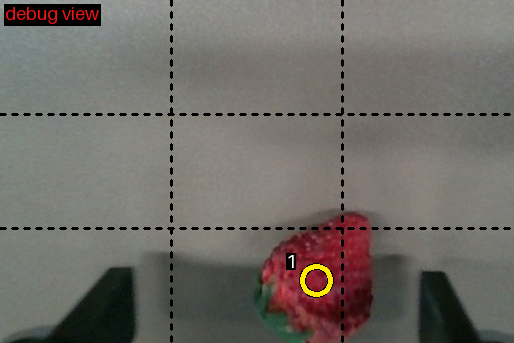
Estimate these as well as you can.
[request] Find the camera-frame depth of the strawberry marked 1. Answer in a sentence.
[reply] I'd estimate 5.2 inches.
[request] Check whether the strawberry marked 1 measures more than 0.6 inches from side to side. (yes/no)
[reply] yes
